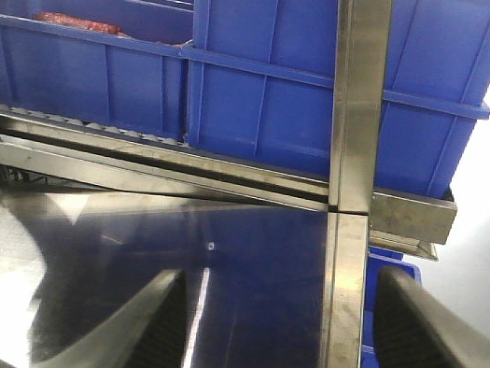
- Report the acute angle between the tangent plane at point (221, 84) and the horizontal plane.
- 85°
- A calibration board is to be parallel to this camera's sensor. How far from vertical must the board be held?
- 27°
